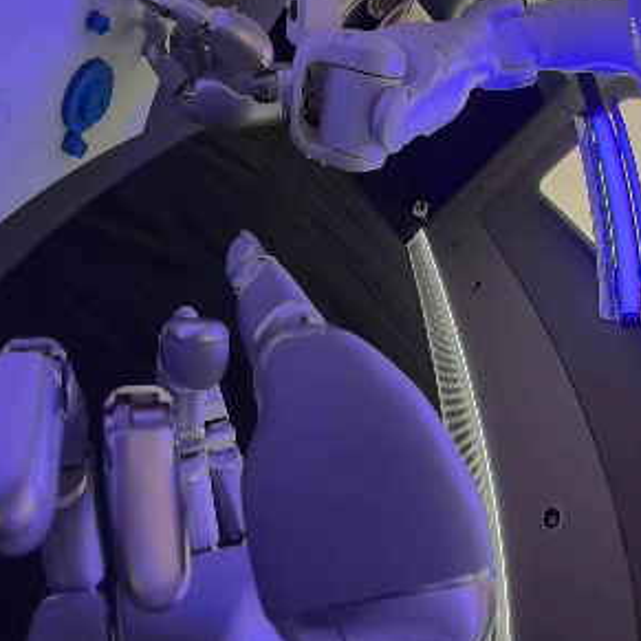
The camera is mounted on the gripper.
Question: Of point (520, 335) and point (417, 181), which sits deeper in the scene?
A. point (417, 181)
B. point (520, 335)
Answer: A.

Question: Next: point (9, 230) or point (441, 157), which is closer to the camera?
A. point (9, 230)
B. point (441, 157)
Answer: A.

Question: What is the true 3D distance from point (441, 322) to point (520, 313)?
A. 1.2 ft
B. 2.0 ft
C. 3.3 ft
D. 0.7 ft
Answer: B.

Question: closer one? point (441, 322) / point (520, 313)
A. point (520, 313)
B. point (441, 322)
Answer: A.

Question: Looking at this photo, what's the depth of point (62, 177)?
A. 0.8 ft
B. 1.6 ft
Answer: A.

